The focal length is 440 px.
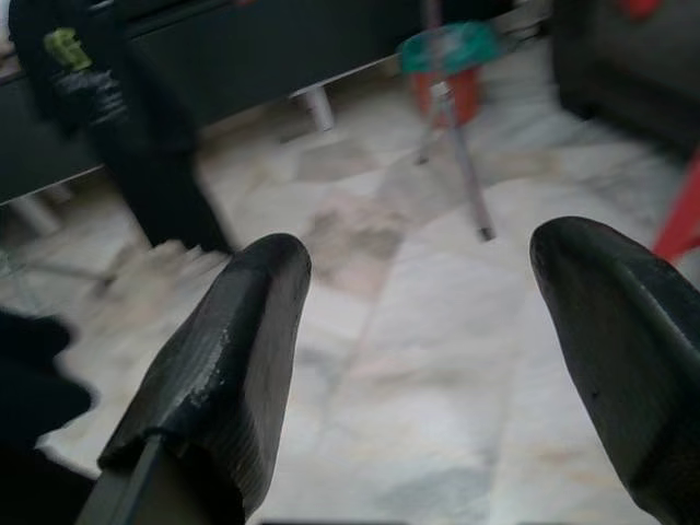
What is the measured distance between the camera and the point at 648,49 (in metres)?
0.95

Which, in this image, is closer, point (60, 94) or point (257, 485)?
point (257, 485)

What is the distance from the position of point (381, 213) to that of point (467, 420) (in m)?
0.61

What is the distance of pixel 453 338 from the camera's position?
35.31 inches

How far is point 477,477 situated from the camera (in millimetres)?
720

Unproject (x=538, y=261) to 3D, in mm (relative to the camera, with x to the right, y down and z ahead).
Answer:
(43, 1, 101)

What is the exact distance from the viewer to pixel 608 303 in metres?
0.07

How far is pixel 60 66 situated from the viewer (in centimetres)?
81.0

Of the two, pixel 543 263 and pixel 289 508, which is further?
pixel 289 508

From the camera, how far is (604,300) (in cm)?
7.4

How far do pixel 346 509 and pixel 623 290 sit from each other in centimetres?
78.5

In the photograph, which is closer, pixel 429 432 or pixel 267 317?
pixel 267 317

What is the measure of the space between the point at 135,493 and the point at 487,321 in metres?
0.90

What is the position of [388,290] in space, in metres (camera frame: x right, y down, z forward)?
(0.084, 0.079, 1.020)

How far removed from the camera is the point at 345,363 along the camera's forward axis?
0.91m

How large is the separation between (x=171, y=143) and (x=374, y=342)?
1.820 feet

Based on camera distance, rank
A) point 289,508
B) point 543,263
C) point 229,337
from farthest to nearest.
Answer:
point 289,508 > point 543,263 > point 229,337

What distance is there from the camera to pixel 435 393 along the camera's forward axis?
0.83 meters

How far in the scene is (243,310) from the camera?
65 mm

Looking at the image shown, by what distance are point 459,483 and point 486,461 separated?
0.06m

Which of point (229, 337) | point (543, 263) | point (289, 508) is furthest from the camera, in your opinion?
point (289, 508)

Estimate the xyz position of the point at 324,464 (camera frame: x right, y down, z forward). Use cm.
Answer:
(-5.1, 37.4, 78.9)

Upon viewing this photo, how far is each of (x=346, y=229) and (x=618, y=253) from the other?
3.749 feet
